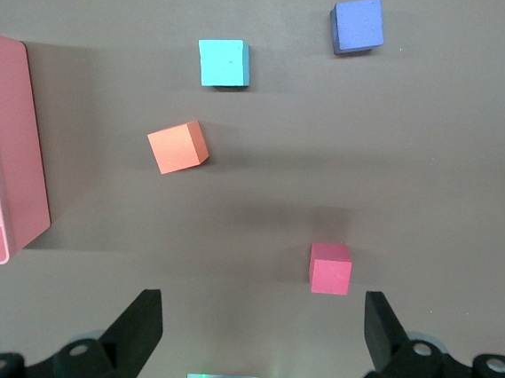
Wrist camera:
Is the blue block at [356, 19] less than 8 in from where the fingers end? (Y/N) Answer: N
